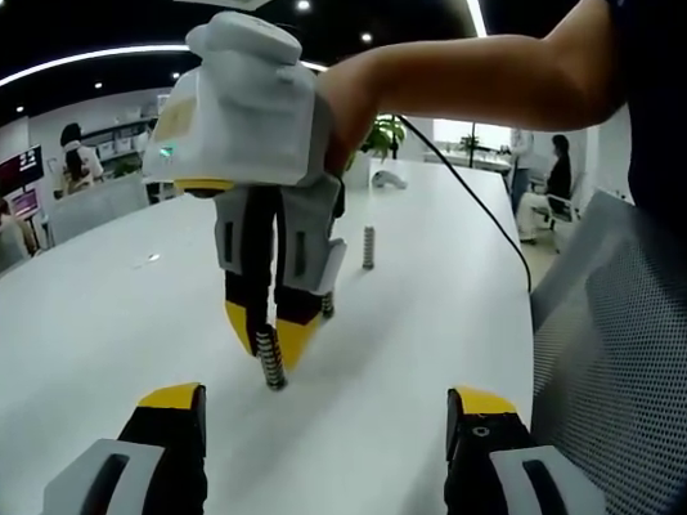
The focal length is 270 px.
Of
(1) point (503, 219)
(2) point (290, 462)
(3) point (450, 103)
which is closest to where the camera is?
(2) point (290, 462)

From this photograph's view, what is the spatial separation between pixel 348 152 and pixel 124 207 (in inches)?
46.14

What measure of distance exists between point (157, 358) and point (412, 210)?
59.4 cm

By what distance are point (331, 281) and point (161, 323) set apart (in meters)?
0.231

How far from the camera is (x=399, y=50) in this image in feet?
0.479

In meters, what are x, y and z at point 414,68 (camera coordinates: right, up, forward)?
(0.049, 0.128, 0.148)

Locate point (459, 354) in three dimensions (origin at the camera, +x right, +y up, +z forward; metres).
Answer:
(0.105, -0.087, 0.218)

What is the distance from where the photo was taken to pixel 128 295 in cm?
30.3

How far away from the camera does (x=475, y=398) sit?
93mm

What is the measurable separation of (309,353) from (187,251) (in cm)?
34.8

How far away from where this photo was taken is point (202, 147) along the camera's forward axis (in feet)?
0.262

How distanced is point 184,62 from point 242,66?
17.676ft

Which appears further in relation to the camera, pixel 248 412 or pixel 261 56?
pixel 248 412

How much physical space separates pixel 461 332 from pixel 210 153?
0.256 metres

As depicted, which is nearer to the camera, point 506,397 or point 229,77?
point 229,77

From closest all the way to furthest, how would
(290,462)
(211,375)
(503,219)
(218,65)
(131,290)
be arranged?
(218,65) < (290,462) < (211,375) < (131,290) < (503,219)

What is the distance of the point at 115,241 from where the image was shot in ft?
1.727

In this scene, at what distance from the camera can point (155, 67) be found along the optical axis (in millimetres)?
2927

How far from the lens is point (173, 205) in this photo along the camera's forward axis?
836 mm

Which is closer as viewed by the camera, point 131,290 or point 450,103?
point 450,103

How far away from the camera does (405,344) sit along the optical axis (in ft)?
0.772

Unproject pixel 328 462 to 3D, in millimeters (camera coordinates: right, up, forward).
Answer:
(-8, -128, 134)

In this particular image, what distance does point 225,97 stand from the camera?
8.0 centimetres
